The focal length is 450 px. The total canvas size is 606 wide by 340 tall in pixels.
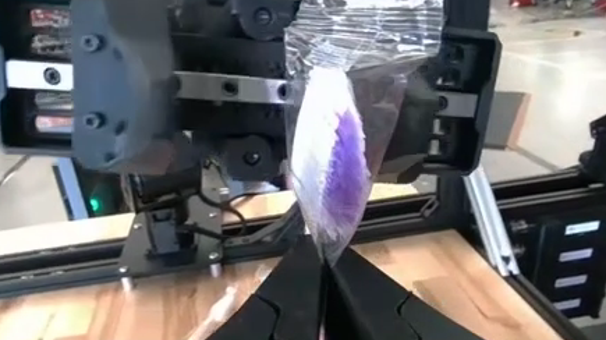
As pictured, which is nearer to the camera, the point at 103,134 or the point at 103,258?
the point at 103,134

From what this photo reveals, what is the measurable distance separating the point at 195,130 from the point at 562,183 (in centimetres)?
61.9

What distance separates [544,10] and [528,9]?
154 mm

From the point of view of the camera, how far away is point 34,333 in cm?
45.4

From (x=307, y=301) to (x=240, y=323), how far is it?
12mm

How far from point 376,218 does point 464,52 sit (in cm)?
43.5

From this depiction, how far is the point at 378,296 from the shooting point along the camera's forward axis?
2.93 inches

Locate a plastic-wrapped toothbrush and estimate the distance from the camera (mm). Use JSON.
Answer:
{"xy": [330, 141], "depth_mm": 99}

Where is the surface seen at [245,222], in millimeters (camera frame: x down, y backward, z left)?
(69, -594, 77)

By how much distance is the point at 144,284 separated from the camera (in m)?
0.520

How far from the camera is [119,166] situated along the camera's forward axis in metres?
0.155

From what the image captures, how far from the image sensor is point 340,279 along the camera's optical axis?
3.22 inches

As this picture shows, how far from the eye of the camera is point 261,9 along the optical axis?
18.3 cm

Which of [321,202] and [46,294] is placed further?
[46,294]

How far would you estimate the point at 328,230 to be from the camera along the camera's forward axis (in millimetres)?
97

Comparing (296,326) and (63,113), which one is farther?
(63,113)

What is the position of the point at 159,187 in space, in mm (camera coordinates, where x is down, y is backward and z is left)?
(20, -504, 164)

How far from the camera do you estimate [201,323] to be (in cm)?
45.0
